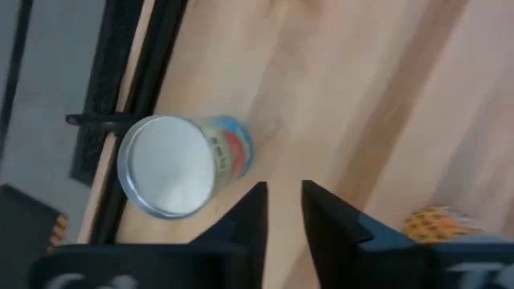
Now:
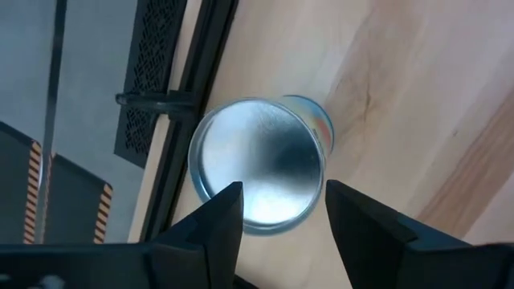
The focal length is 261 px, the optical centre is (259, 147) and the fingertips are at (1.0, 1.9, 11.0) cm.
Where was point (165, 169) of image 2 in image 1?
[108, 185]
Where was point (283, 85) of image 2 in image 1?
[213, 108]
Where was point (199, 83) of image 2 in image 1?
[142, 106]
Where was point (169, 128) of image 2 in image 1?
[114, 145]
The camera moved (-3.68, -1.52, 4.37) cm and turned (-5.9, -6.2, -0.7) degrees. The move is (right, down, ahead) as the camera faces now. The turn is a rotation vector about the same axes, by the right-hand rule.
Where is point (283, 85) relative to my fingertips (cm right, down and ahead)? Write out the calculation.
Same point in image 1: (213, 108)
Lens distortion: small
Without the rotation = (213, 108) rotated by (5.9, 6.2, 0.7) degrees = (242, 80)
Disparity in x = 242 − 283 = -41 px
Pixels from centre = 242 − 259 = -17 px
Depth = (focal length × move right − pixels from centre × move ahead) / disparity = (261 × (-3.68) − (-17) × 4.37) / (-41) = (-960.48 − (-74.29)) / (-41) = -886.19 / (-41) = 21.6 cm
Right of the camera = (x − centre x) × depth / focal length = (283 − 259) × 21.6 / 261 = 2.0 cm
Down from the camera = (y − centre y) × depth / focal length = (85 − 147) × 21.6 / 261 = -5.1 cm
Offset = (right, down, depth) − fingertips = (2.0, -5.1, 21.6) − (1.0, 1.9, 11.0) = (1.0, -7.0, 10.6) cm
Between the fingers? no
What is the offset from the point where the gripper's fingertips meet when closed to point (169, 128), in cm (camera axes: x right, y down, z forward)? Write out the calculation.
Same point in image 1: (114, 145)
Lens distortion: small
Without the rotation = (114, 145) rotated by (5.9, 6.2, 0.7) degrees = (148, 117)
Disparity in x = 148 − 169 = -21 px
Pixels from centre = 148 − 259 = -111 px
Depth = (focal length × move right − pixels from centre × move ahead) / disparity = (261 × (-3.68) − (-111) × 4.37) / (-21) = (-960.48 − (-485.07)) / (-21) = -475.41 / (-21) = 22.6 cm
Right of the camera = (x − centre x) × depth / focal length = (169 − 259) × 22.6 / 261 = -7.8 cm
Down from the camera = (y − centre y) × depth / focal length = (128 − 147) × 22.6 / 261 = -1.6 cm
Offset = (right, down, depth) − fingertips = (-7.8, -1.6, 22.6) − (1.0, 1.9, 11.0) = (-8.8, -3.5, 11.6) cm
Between the fingers? no
